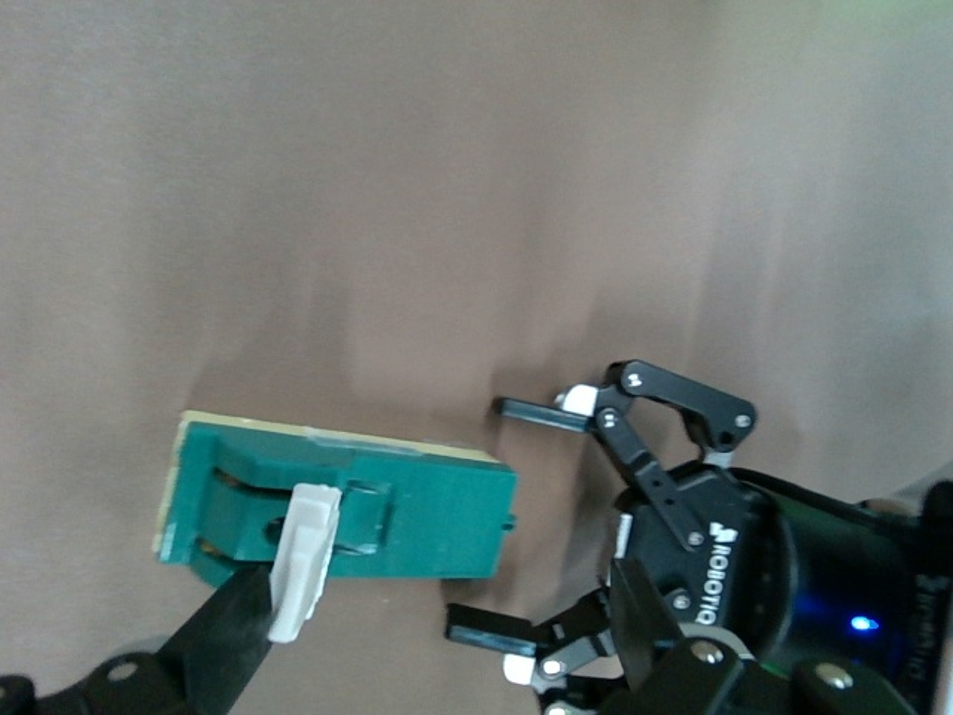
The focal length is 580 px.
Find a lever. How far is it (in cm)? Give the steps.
Pixel: (306, 575)
Opposite edges: (282, 643), (320, 485)
Apparent span = √((320 - 282)² + (643 - 485)²) = 163 px
True span ≈ 3.9 cm
Distance = focal length · true span / apparent span = 580 · 3.9 / 163 = 13.9 cm
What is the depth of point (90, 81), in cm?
17.1
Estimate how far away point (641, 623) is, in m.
0.12
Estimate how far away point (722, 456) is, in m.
0.23
